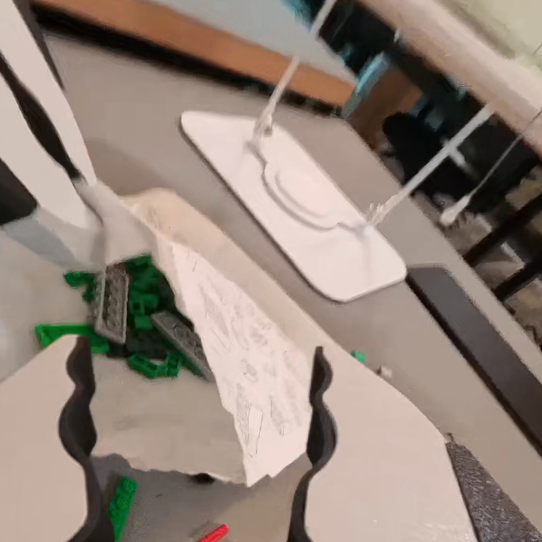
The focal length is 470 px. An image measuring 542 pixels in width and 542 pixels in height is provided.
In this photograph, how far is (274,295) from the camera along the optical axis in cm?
30.5

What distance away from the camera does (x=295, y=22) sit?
759 mm

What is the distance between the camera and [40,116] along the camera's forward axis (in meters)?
0.150

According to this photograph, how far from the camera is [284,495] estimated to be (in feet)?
0.733

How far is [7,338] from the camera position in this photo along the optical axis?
0.174 m

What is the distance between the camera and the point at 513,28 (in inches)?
14.40

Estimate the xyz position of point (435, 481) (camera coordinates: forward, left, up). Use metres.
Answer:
(0.080, -0.028, -0.037)

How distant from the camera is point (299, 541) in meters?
0.065

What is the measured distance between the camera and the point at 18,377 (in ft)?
0.316

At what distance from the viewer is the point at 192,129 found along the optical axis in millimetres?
445
